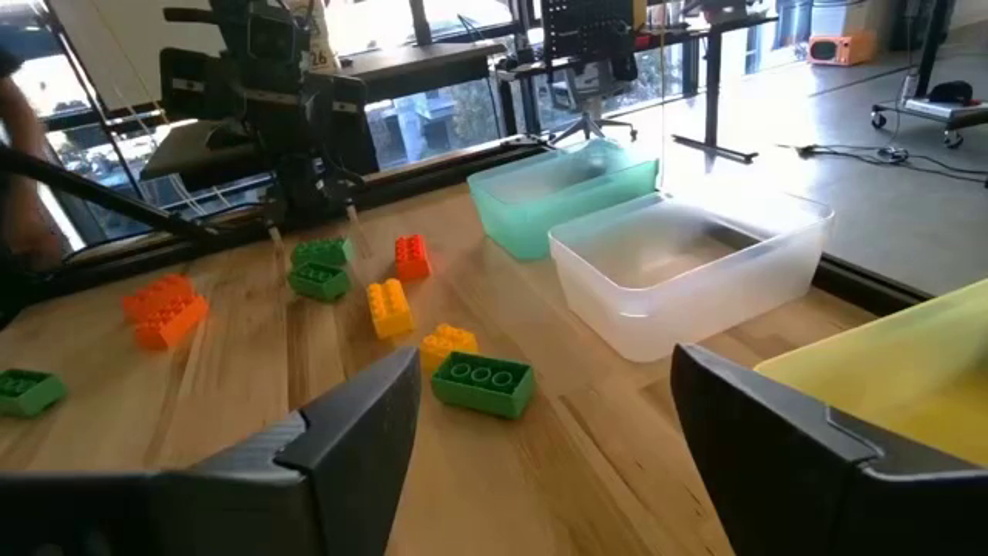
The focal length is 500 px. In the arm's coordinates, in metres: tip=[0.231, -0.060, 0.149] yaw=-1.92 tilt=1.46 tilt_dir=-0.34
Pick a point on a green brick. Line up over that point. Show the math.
Green brick: pixel (485, 385)
Going straight down, the gripper lands: below the image
Offset right in the image: about -0.045 m
Offset up in the image: about 0.172 m
Image right, in the arm's axes = (cos(yaw), sin(yaw)) = (cos(-1.92), sin(-1.92)) = (-0.342, -0.940)
Image up, in the arm's axes = (-sin(yaw), cos(yaw)) = (0.940, -0.342)
Move = offset right * image right + offset up * image up = -0.045 * (-0.342, -0.940) + 0.172 * (0.940, -0.342) = (0.177, -0.017) m
Goal = tip + move = (0.231, -0.060) + (0.177, -0.017) = (0.408, -0.077) m
Length of the move = sqrt(0.177^2 + (-0.017)^2) = 0.178 m
Lined up already (within 0.02 m)? 0.178 >= 0.02, so no
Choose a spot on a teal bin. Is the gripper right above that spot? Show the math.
Teal bin: pixel (602, 186)
Going straight down, the gripper lands: below the image
Offset right in the image: about 0.078 m
Offset up in the image: about 0.412 m
Image right, in the arm's axes = (cos(yaw), sin(yaw)) = (cos(-1.92), sin(-1.92)) = (-0.342, -0.940)
Image up, in the arm's axes = (-sin(yaw), cos(yaw)) = (0.940, -0.342)
Move = offset right * image right + offset up * image up = 0.078 * (-0.342, -0.940) + 0.412 * (0.940, -0.342) = (0.361, -0.214) m
Goal = tip + move = (0.231, -0.060) + (0.361, -0.214) = (0.592, -0.274) m
Length of the move = sqrt(0.361^2 + (-0.214)^2) = 0.420 m
Lined up (within 0.02 m)? 0.420 >= 0.02, so no
